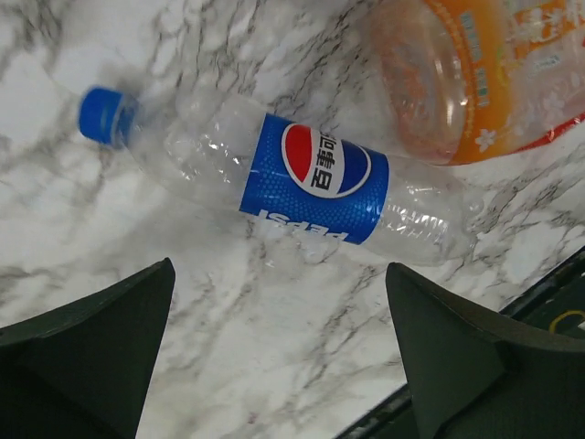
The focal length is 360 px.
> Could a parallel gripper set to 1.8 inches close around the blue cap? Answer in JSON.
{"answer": true}
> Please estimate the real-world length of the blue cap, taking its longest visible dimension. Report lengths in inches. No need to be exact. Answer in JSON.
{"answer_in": 1}
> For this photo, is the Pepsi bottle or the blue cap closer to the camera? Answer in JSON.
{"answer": "blue cap"}
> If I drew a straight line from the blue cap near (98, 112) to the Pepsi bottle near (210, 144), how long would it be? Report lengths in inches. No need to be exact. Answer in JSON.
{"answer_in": 3}
